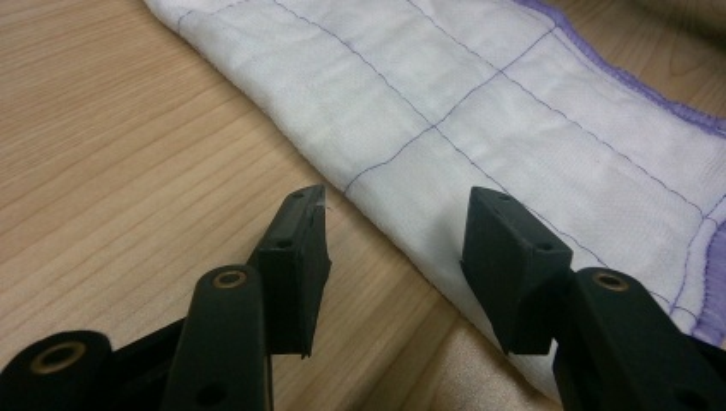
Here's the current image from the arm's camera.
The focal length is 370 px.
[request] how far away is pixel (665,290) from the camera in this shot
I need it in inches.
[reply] roughly 4.3 in
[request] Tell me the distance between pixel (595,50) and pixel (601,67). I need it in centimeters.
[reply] roughly 1.7 cm
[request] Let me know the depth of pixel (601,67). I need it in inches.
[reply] roughly 6.4 in
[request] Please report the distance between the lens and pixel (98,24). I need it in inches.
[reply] roughly 5.9 in
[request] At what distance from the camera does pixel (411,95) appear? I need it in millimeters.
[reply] roughly 139 mm
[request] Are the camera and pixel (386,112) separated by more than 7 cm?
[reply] yep
